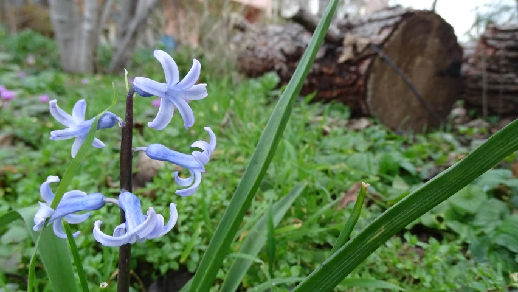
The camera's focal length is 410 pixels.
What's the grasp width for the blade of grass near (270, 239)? 0.6 centimeters
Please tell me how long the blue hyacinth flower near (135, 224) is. 4.0 centimeters
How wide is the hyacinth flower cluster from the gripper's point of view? 7.9 centimeters
